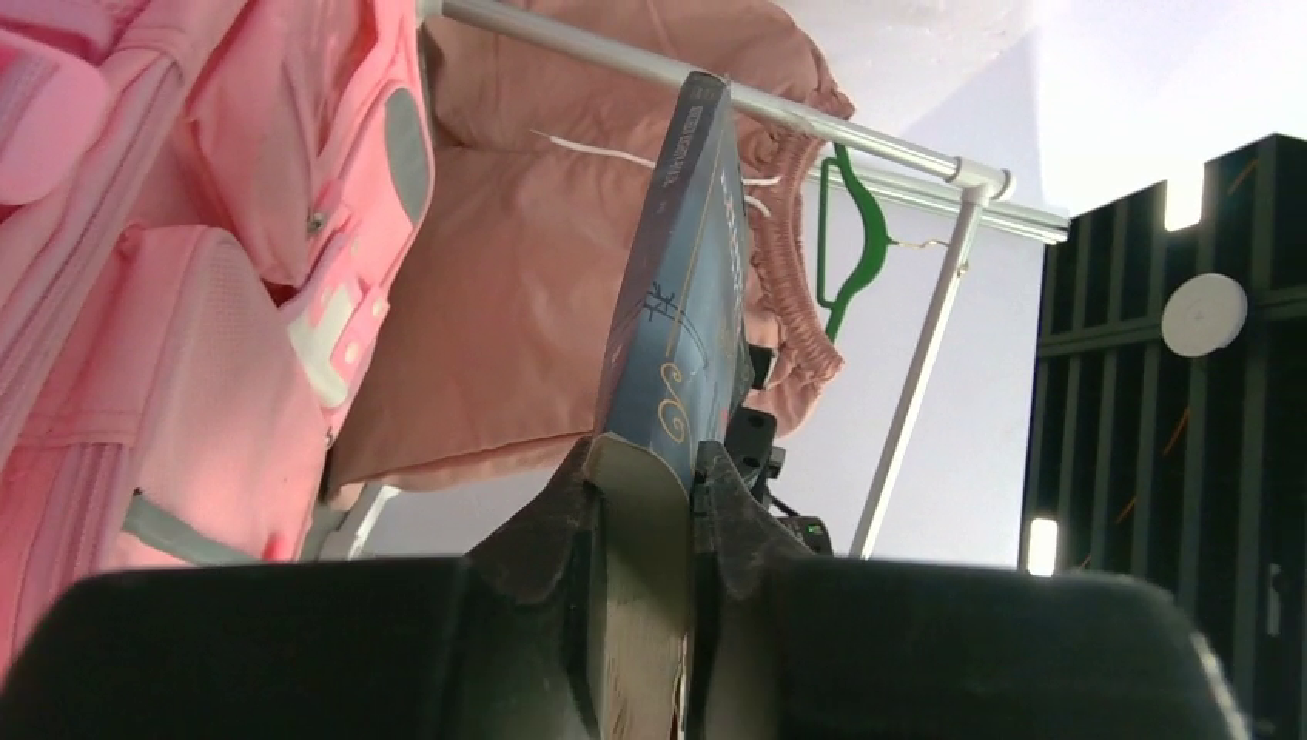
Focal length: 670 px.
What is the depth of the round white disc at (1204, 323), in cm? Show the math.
Actual size ≈ 24.4 cm
Endpoints: (1204, 273), (1204, 355)
Size in the image = 355 - 273 = 82 px
Depth = focal length * actual size / size in the image = 670 * 24.4 / 82 = 199.4 cm
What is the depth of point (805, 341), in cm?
57.7
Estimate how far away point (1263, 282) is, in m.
1.91
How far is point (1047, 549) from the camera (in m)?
2.35
